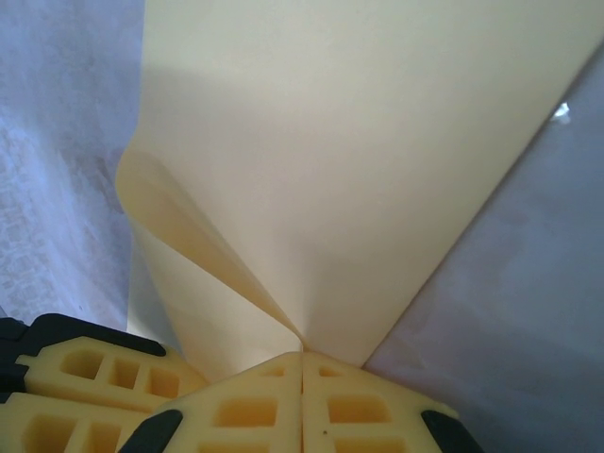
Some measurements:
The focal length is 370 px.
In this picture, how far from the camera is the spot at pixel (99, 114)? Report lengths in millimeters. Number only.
129
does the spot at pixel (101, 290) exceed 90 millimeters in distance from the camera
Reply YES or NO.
YES
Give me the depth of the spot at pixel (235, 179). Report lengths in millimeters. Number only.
91
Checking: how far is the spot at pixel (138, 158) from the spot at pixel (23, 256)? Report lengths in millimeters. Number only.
230
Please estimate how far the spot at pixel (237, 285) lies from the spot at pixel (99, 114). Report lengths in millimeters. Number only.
81
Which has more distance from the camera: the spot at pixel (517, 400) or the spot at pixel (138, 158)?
spot at pixel (138, 158)
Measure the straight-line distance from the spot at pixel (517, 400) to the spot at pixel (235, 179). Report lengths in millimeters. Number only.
73
